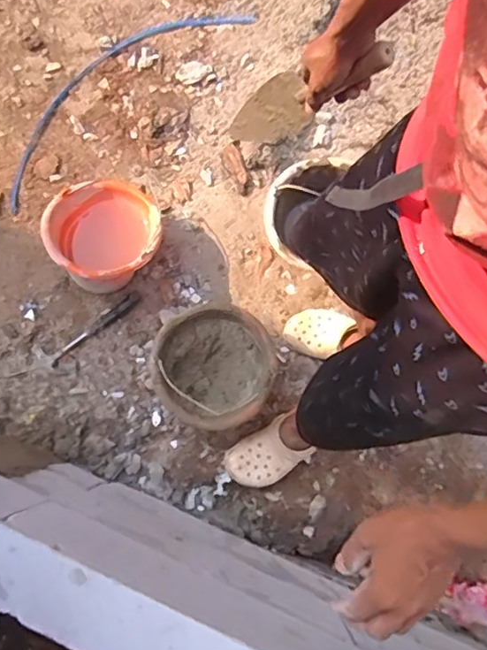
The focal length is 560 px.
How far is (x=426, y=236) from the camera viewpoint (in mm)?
524

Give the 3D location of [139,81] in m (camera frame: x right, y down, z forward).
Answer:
(-0.276, -0.634, 1.396)

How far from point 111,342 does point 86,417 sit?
17.7 cm

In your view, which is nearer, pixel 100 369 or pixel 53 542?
pixel 53 542

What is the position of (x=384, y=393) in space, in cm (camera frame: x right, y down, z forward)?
(15.1, 7.5, 63.7)

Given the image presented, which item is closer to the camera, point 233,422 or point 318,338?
point 233,422

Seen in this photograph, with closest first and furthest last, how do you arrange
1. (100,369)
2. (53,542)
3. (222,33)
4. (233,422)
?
(53,542) → (233,422) → (100,369) → (222,33)

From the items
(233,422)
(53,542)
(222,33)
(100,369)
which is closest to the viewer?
(53,542)

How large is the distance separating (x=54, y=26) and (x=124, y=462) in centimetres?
112.7

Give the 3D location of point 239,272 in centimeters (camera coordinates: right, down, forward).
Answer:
(-1.5, -12.7, 132.3)

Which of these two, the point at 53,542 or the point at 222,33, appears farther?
the point at 222,33

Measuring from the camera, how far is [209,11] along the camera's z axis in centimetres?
141.5

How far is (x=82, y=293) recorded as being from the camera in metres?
1.27

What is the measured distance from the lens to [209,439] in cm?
123.5

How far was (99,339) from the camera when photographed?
1241 millimetres

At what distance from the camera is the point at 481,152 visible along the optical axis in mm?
296

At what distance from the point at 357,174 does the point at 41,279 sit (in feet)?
2.69

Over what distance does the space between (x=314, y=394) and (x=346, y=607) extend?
0.32 meters

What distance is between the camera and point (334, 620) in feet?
2.71

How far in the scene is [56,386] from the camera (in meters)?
1.19

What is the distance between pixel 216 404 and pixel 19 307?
0.50m

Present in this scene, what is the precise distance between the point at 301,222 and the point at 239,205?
49.7 centimetres

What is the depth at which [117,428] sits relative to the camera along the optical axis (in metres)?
1.20
